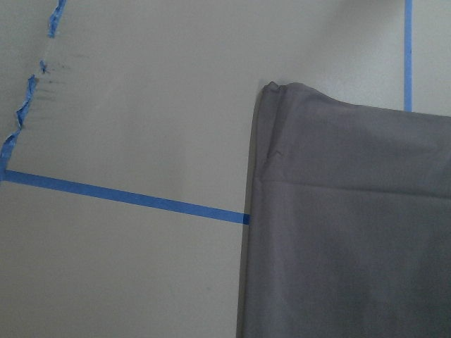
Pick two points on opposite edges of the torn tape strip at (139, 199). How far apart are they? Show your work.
Actual span ≈ 22.6 cm
Edge pixels: (5, 175), (249, 219)
Span in pixels = √((249 - 5)² + (219 - 175)²) = 248 px
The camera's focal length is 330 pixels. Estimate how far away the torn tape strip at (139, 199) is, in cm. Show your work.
Depth = focal length · actual span / span in pixels = 330 · 22.6 / 248 = 30.1 cm
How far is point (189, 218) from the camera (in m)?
0.31
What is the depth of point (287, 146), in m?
0.34
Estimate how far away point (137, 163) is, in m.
0.31
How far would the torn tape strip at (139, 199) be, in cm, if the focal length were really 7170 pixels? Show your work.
Depth = focal length · actual span / span in pixels = 7170 · 22.6 / 248 = 653.4 cm
